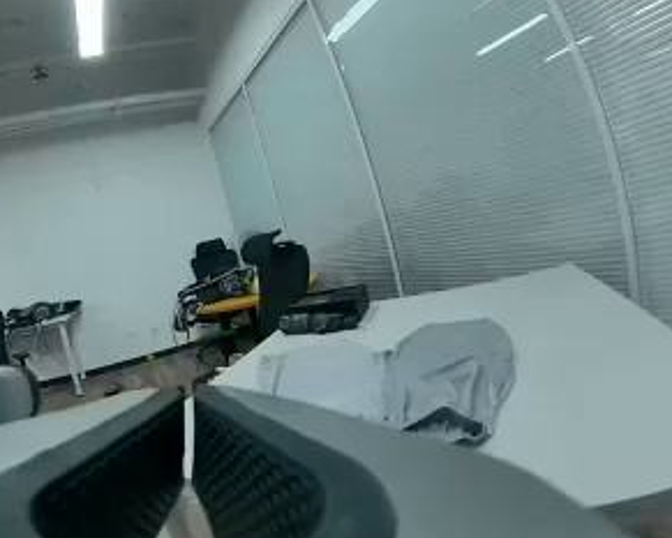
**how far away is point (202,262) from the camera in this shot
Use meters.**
It's about 3.33 m away.

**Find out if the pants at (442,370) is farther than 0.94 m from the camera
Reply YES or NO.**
NO

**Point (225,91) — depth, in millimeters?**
That's 2795 mm.

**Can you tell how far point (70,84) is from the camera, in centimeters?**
That's 246 cm.

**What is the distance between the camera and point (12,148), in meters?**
Roughly 2.21 m from the viewpoint.

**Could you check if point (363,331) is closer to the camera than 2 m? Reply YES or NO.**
YES

